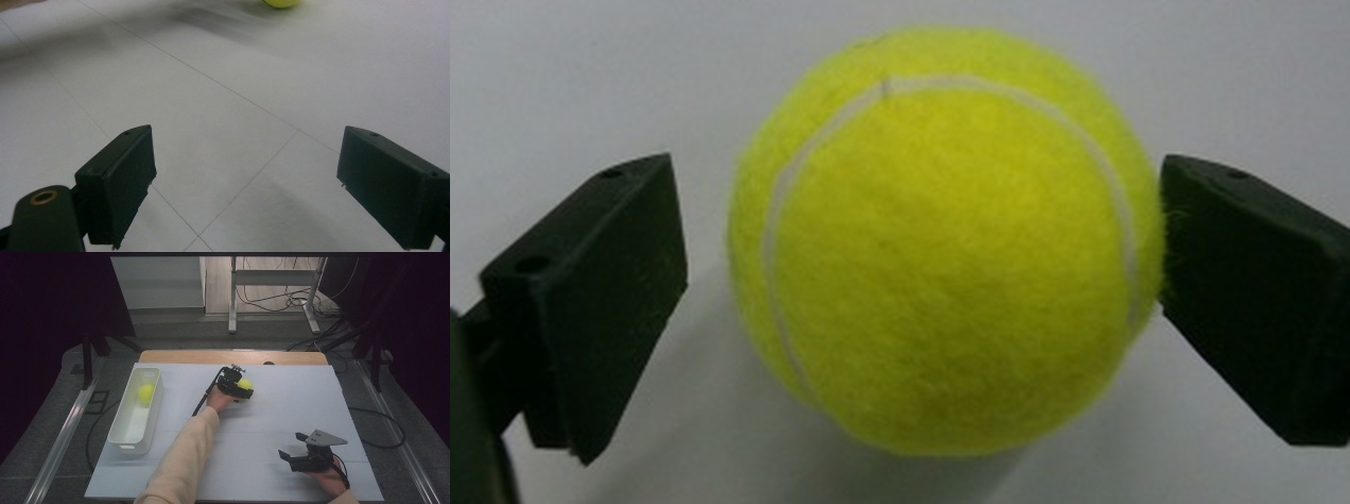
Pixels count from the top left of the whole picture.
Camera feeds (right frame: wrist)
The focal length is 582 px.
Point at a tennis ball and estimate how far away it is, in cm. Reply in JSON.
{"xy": [944, 239], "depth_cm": 6.4}
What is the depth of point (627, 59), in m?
0.140
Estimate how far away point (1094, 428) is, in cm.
12.0
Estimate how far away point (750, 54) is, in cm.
14.4
